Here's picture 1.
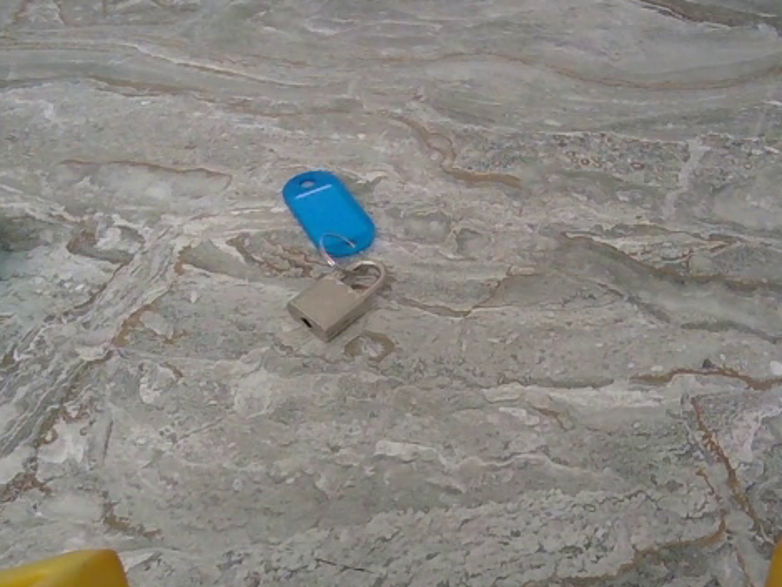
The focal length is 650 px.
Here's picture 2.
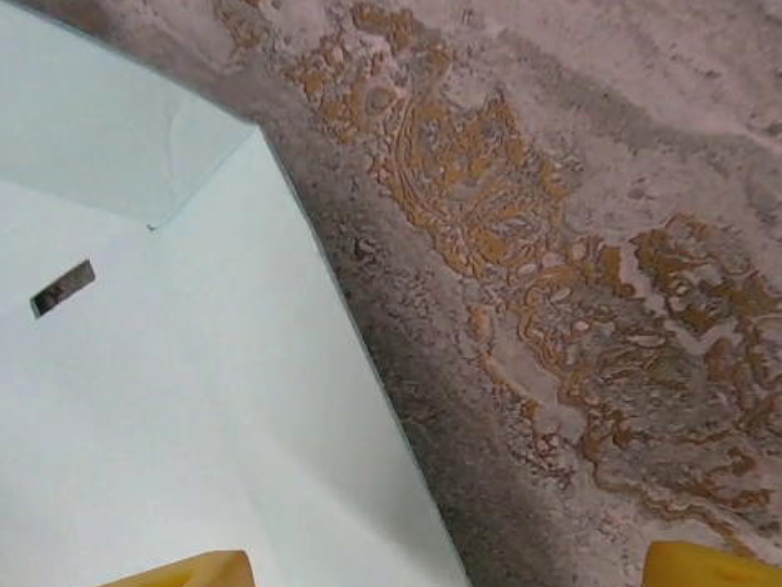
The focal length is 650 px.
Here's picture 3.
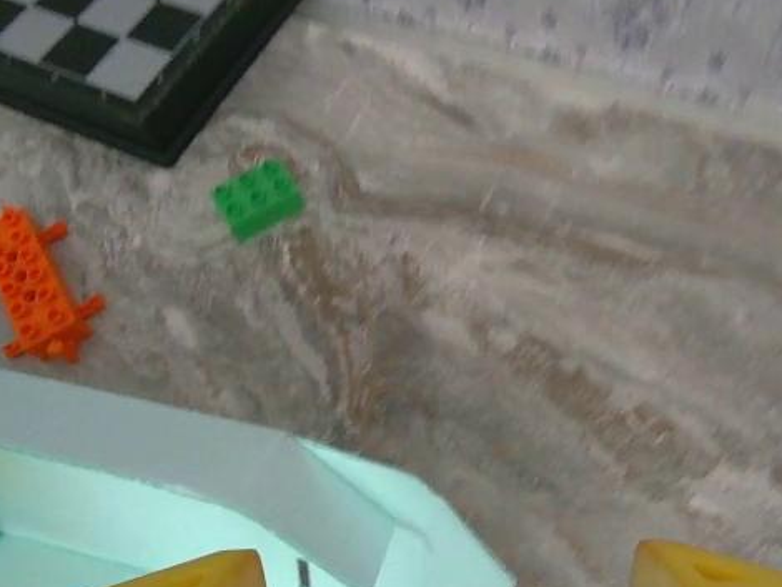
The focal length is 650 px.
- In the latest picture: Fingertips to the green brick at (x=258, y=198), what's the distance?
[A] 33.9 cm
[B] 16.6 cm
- A
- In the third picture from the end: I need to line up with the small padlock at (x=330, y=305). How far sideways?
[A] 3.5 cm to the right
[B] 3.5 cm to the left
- B
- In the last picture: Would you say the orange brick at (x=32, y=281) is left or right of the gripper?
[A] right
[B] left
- B
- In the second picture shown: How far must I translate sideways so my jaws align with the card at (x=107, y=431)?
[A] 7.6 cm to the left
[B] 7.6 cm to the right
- A
